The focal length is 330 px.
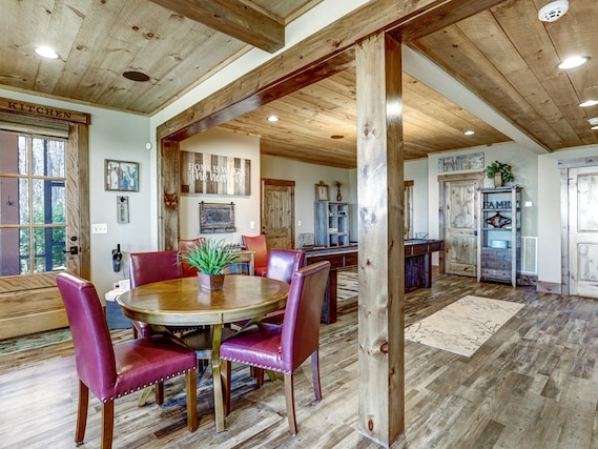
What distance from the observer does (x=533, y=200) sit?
5963 millimetres

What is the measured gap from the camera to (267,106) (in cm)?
396

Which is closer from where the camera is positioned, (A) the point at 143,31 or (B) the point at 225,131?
(A) the point at 143,31

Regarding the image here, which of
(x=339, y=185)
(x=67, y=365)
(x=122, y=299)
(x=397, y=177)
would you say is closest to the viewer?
(x=397, y=177)

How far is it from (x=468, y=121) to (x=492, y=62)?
224cm

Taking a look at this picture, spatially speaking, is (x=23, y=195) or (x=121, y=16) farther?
(x=23, y=195)

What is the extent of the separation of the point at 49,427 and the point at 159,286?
102 cm

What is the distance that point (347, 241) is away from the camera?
892 cm

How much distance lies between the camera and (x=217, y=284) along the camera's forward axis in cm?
237

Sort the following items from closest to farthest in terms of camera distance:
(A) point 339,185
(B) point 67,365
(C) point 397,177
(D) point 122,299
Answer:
(C) point 397,177
(D) point 122,299
(B) point 67,365
(A) point 339,185

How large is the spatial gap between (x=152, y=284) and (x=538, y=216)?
626 cm

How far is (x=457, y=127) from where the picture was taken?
4.94 metres

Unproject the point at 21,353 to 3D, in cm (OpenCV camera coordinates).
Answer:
(-263, 122, 314)

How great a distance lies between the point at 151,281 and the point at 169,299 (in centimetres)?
94

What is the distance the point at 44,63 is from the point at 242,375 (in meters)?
3.22

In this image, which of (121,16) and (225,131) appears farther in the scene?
(225,131)

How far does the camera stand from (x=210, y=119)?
3372 millimetres

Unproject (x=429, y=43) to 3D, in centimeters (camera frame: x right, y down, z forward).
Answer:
(89, -124, 226)

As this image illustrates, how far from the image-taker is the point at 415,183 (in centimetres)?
784

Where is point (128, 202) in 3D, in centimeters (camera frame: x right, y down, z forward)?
(-218, -28, 425)

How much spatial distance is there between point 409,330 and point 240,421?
7.47 feet

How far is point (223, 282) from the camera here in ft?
8.10

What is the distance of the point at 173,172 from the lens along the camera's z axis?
4282 mm
